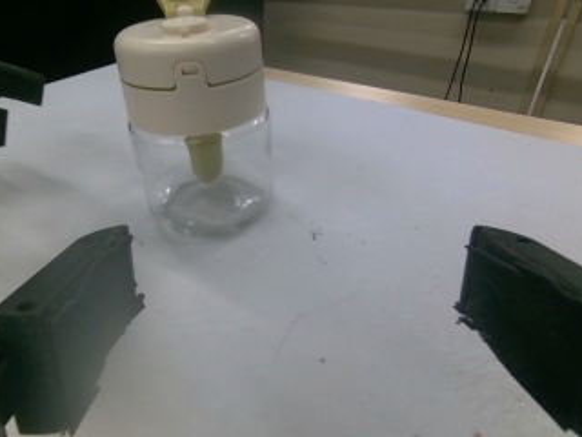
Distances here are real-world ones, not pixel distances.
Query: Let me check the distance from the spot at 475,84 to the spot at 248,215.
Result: 1353 millimetres.
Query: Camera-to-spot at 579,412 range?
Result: 70 millimetres.
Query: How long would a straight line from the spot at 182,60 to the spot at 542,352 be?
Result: 176 millimetres.
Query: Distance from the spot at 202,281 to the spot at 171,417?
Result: 76 millimetres.
